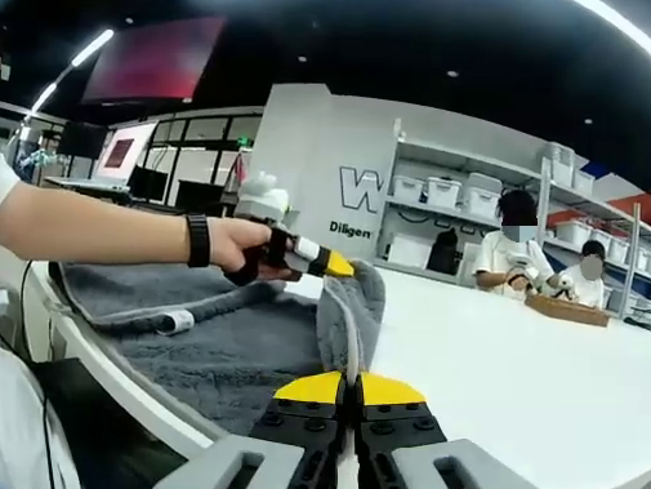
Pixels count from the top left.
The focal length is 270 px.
Are the camera and pixel 429,303 separated by more than 0.26 m? Answer: yes
Range to pixel 293,212 in metres? Leave out the unit. Answer: 2.60
At what distance from the camera does pixel 518,116 appear in metres? Leave out the unit. Answer: 2.33
How much distance separates the camera from pixel 302,284 in metres? Leave out the unit. Answer: 0.55
Pixel 227,358 further away than pixel 429,201? Answer: no
depth of pixel 507,41
Use metres. Leave out the unit. Answer: 1.43
Give an estimate of the distance between pixel 302,284 and pixel 518,116. Use metres. Leave out the unit. Answer: 3.30
I'm wondering how far pixel 507,41 is from pixel 429,303. Use metres. Leave out the unit. Answer: 2.40
